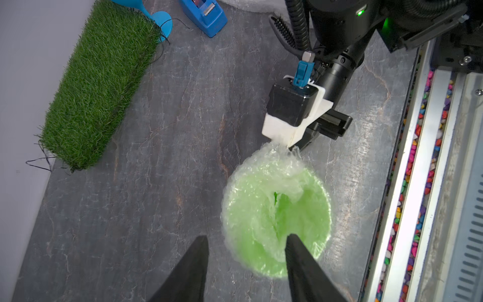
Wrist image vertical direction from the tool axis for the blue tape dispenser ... up
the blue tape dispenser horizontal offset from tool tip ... 73 mm to the left
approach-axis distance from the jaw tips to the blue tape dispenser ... 336 mm
